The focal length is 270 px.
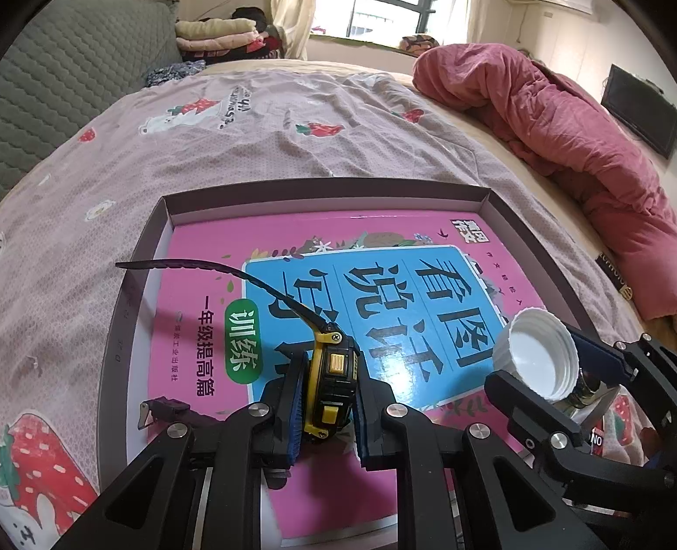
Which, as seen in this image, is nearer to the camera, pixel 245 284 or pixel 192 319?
pixel 192 319

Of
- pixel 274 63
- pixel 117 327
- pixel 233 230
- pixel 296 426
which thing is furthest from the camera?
pixel 274 63

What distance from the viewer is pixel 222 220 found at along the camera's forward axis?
19.3 cm

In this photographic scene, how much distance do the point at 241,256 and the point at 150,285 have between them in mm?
65

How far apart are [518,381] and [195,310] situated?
171 mm

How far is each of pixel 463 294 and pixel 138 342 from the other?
0.21 m

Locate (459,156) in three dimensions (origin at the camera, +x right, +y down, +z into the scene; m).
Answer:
(0.204, -0.202, 0.390)

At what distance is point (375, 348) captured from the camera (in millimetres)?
141

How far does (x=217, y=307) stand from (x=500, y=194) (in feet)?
1.27

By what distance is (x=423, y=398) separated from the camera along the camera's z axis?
0.410 ft

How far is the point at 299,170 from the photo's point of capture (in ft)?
0.88

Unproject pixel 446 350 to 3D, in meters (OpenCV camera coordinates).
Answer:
(0.064, 0.044, 0.145)

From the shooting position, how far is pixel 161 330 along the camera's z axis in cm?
12.9

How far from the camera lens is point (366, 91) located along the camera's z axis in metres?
0.54

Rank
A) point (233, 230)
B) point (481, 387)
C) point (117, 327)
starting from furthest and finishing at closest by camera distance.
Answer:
point (233, 230), point (481, 387), point (117, 327)

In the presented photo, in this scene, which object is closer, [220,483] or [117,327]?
[220,483]

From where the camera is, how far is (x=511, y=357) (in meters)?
0.10

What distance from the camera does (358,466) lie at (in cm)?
10.0

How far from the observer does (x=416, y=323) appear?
156mm

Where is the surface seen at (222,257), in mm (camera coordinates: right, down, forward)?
(-78, -12, 170)

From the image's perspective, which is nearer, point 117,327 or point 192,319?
point 117,327

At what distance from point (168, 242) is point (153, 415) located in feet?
0.41

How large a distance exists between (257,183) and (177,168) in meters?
0.15
